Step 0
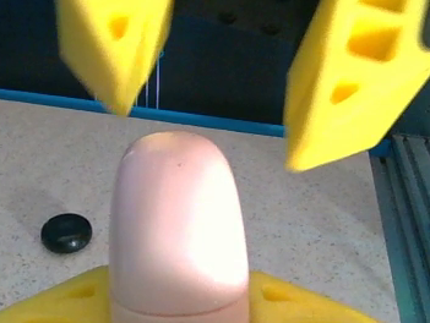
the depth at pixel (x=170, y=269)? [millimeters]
61 mm
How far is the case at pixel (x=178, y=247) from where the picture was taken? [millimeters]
62 mm
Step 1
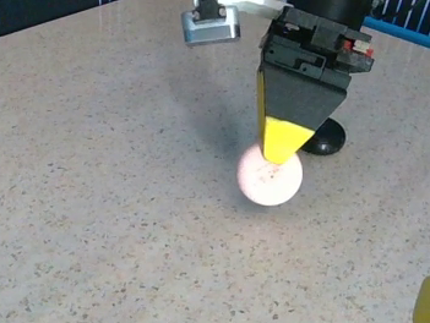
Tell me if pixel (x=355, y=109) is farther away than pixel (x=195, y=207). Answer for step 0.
Yep
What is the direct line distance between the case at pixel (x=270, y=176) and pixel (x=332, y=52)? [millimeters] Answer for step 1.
99 mm
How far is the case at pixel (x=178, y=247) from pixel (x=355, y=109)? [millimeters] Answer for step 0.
55 mm
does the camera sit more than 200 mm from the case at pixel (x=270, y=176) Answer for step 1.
Yep
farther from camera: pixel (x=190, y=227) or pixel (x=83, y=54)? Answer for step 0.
Pixel (x=83, y=54)
